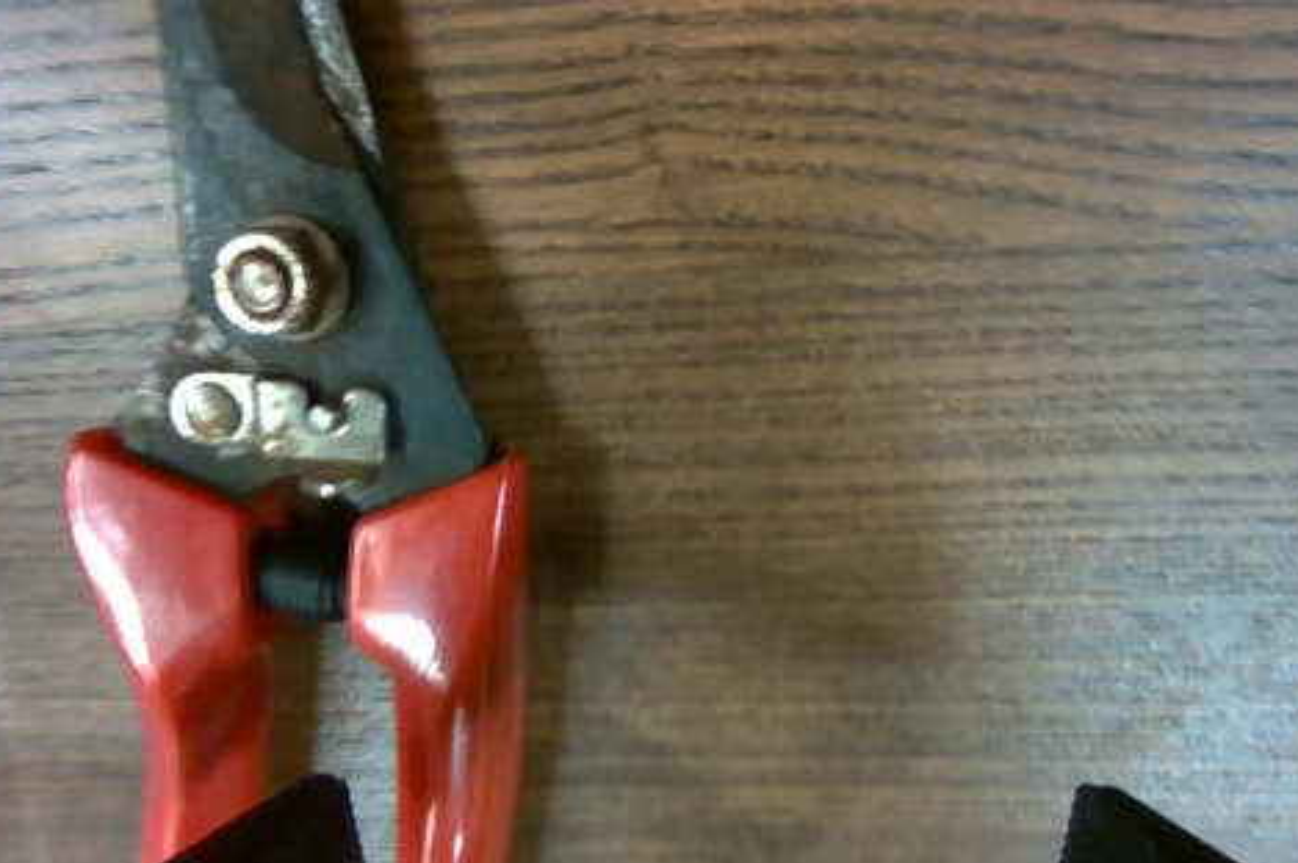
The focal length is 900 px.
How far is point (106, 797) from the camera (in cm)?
12.6
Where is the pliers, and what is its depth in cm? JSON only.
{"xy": [294, 488], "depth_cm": 10.1}
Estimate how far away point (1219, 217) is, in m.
0.096
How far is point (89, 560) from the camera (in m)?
0.100
